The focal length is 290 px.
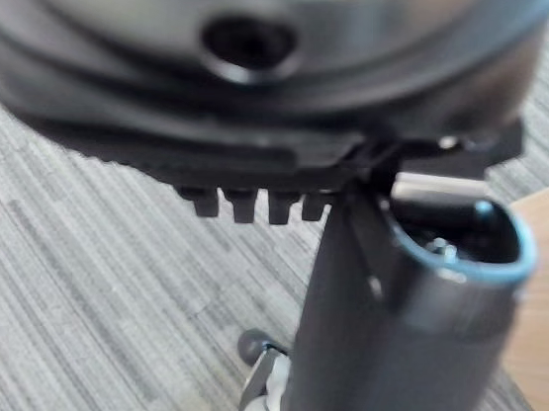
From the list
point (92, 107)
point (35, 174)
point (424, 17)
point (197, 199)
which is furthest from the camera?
point (35, 174)

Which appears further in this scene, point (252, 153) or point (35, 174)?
point (35, 174)

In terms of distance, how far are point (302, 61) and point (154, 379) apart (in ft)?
1.831

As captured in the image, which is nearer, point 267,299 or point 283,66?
point 283,66

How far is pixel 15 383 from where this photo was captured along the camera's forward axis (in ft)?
1.433

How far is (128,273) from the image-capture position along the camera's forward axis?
1.691 feet

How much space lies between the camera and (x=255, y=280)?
1.753ft

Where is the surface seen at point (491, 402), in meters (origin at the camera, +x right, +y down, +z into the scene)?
(0.391, 0.355, 0.494)

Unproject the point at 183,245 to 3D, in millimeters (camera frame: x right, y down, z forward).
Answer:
(-170, 77, 542)

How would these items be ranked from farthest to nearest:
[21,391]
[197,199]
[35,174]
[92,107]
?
[35,174] > [21,391] > [197,199] > [92,107]

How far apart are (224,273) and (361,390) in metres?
0.504

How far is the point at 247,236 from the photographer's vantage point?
56.2 centimetres

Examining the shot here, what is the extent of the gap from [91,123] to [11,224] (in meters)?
0.629

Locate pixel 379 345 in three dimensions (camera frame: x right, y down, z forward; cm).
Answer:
(1.7, 2.3, 4.6)

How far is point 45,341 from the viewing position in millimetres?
464

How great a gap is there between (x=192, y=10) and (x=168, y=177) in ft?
0.101

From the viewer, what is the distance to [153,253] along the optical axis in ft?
1.745

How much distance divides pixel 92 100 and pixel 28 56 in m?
0.014

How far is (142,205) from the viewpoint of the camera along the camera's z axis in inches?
22.05

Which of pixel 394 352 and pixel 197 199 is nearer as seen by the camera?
pixel 394 352

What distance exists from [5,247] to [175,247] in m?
0.288

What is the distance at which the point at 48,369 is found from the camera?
44.9 centimetres

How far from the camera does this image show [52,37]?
60mm
